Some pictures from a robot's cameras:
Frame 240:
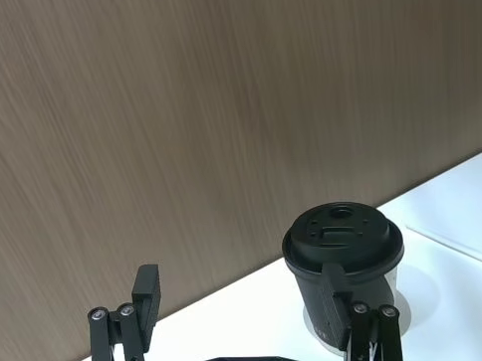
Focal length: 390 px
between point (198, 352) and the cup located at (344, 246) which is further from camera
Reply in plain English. Probably point (198, 352).
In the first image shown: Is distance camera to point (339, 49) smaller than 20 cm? no
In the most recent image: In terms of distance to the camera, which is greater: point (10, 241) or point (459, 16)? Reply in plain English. Looks like point (459, 16).
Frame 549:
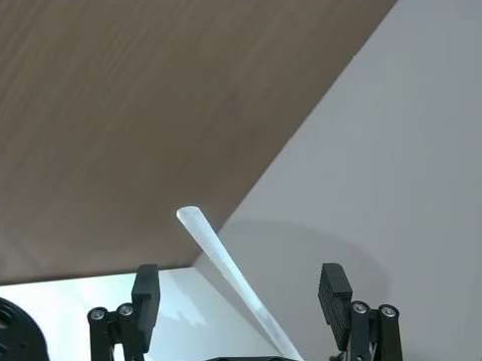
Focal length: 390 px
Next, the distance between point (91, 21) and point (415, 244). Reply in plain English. Around 59.1 cm.
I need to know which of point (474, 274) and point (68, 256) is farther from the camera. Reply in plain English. I think point (474, 274).
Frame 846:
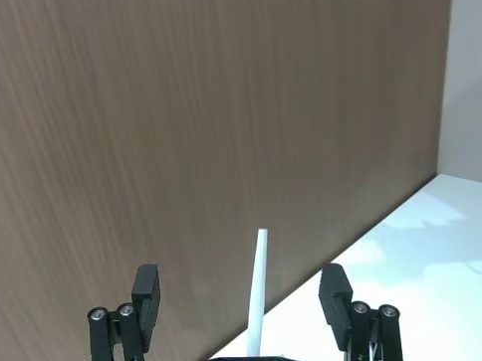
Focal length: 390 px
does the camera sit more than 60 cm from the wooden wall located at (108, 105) no
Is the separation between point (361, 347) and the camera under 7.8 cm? no
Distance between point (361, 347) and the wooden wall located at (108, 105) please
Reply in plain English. 22.5 cm
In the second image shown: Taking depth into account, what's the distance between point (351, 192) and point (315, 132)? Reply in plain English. 13.0 cm
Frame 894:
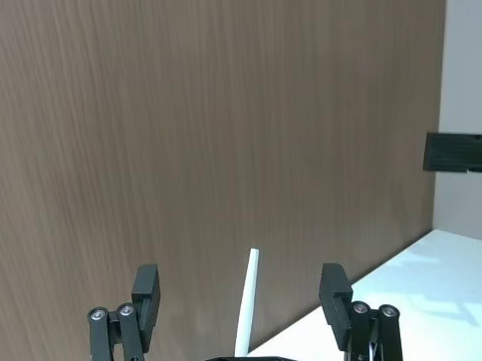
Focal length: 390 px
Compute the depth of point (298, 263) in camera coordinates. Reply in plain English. It's roughly 50.2 cm from the lens.
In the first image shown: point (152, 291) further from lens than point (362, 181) no
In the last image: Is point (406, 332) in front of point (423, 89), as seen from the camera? yes
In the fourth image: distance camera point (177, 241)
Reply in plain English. Approximately 37.4 cm.
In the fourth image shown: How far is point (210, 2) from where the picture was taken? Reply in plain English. Around 35.5 cm.
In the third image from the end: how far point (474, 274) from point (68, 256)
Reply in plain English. Looks like 60.3 cm.
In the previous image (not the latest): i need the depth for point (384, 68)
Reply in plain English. 51.0 cm.
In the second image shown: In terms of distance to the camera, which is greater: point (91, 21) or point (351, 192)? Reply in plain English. Point (351, 192), I'd say.
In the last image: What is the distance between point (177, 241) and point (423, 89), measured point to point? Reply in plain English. They're about 46.7 cm apart.
